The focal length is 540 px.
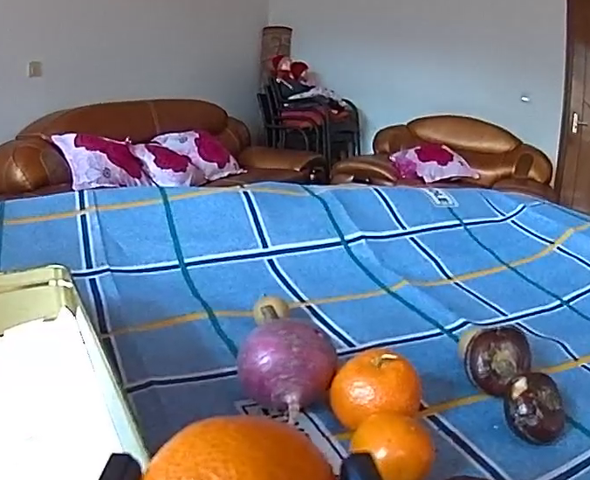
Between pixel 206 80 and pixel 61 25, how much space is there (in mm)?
1381

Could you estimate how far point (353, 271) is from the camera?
470 mm

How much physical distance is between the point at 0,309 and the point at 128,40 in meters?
3.301

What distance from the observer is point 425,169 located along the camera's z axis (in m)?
3.433

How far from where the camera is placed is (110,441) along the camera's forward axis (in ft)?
0.747

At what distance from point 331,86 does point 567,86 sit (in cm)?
198.1

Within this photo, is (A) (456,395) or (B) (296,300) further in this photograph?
(B) (296,300)

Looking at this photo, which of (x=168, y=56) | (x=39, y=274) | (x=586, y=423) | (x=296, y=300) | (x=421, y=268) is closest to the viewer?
(x=586, y=423)

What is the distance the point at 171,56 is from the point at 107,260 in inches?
137.69

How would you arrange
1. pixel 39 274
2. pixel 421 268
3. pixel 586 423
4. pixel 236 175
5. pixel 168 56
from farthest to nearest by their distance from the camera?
pixel 168 56, pixel 236 175, pixel 421 268, pixel 39 274, pixel 586 423

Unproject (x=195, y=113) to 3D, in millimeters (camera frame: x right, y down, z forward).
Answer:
(-650, -863, 3481)

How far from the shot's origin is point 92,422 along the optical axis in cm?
24.0

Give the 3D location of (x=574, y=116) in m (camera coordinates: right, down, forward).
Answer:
(2.232, -1.056, 3.786)

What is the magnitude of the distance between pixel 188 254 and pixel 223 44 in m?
3.964

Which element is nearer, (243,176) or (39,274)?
(39,274)

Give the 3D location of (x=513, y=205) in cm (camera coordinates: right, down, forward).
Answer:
(26.8, -5.0, 61.7)

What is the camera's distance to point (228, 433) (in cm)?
10.0

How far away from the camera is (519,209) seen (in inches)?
23.91

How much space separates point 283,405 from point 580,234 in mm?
437

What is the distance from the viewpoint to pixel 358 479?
9.9cm

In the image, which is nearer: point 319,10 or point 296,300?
point 296,300

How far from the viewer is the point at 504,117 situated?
13.061 ft

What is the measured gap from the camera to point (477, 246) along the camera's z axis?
1.761 ft
